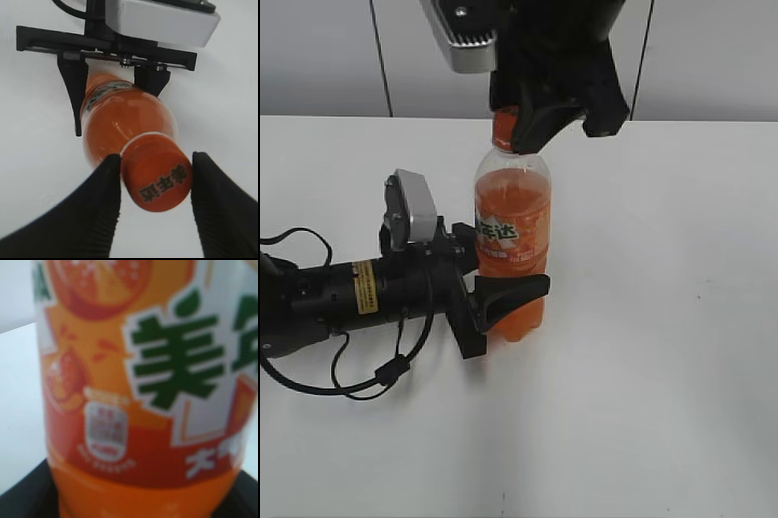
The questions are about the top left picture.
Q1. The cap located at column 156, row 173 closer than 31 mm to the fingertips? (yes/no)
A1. yes

